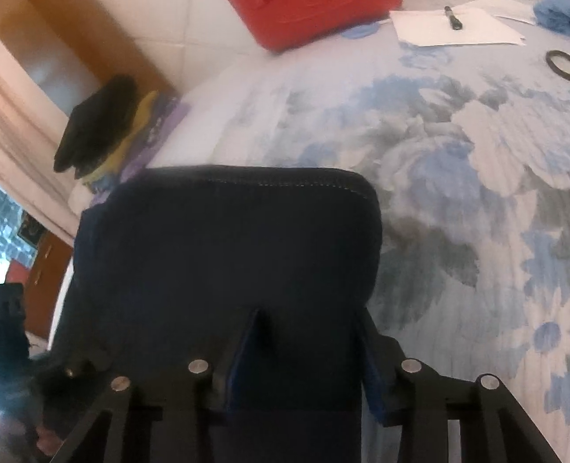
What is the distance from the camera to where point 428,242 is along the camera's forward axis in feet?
0.426

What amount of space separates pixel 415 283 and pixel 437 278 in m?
0.012

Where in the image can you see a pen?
[452, 18]

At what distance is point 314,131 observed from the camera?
0.781 feet

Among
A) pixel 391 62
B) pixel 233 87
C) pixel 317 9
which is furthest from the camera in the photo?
pixel 233 87

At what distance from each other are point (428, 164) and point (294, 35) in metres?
0.417

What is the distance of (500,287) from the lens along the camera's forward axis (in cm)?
9.7

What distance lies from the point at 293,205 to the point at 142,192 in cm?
11.2

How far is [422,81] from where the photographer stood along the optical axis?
0.206 m

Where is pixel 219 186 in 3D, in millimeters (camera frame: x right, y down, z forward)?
(-36, -25, 143)

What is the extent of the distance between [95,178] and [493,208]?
664 millimetres

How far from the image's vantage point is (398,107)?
7.88 inches

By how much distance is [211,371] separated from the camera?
0.237 feet

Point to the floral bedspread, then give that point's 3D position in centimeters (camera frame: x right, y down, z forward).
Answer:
(531, 215), at (13.4, -1.0, 10.2)

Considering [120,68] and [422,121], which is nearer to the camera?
[422,121]

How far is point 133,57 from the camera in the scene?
66.5 cm

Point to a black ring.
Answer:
(567, 66)

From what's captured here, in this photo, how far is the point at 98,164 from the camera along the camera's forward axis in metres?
0.470

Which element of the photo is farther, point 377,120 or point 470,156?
point 377,120

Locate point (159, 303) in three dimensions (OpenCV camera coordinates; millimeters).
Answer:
(-69, 39, 133)
